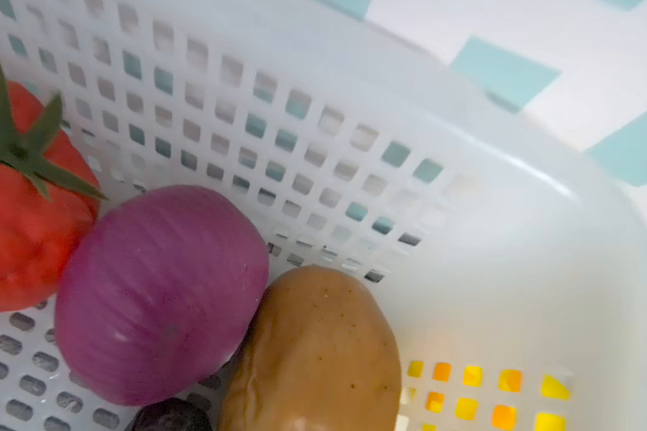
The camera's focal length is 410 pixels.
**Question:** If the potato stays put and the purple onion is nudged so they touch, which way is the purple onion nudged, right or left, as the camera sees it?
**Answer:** right

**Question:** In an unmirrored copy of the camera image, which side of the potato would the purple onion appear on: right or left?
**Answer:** left

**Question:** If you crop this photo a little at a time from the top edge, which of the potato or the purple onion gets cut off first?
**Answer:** the purple onion

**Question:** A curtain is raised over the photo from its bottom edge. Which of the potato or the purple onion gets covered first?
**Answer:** the potato

